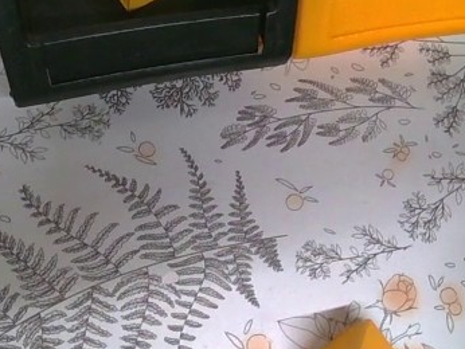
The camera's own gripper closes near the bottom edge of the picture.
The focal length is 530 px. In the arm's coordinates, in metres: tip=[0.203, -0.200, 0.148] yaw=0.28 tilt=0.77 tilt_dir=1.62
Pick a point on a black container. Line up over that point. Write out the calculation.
Black container: pixel (69, 39)
Spot straight below the gripper: (139, 322)
Error right in the image: about -0.033 m
Error up in the image: about 0.104 m
Image right, in the arm's axes = (cos(yaw), sin(yaw)) = (cos(0.28), sin(0.28)) = (0.961, 0.276)
Image up, in the arm's axes = (-sin(yaw), cos(yaw)) = (-0.276, 0.961)
Move = error right * image right + error up * image up = -0.033 * (0.961, 0.276) + 0.104 * (-0.276, 0.961) = (-0.060, 0.091) m
Goal = tip + move = (0.203, -0.200) + (-0.060, 0.091) = (0.143, -0.109) m
Distance to move = sqrt((-0.060)^2 + 0.091^2) = 0.109 m
Lined up before the move (within 0.02 m)? 0.109 >= 0.02, so no
